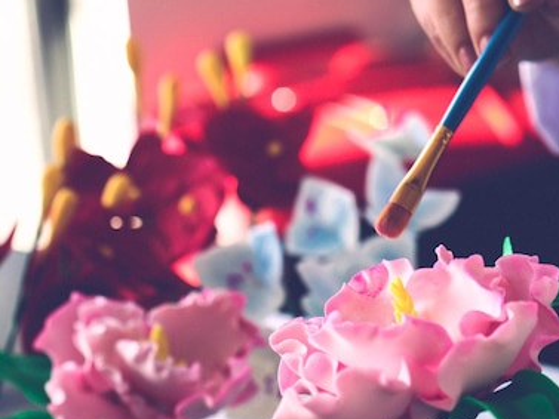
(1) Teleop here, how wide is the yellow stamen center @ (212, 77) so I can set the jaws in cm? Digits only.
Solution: 0.7
